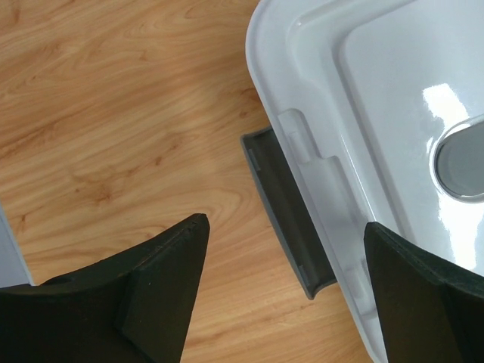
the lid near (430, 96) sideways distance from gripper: 0.067 meters right
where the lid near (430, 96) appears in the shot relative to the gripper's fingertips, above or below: above
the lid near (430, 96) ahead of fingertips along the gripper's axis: 0.049 meters
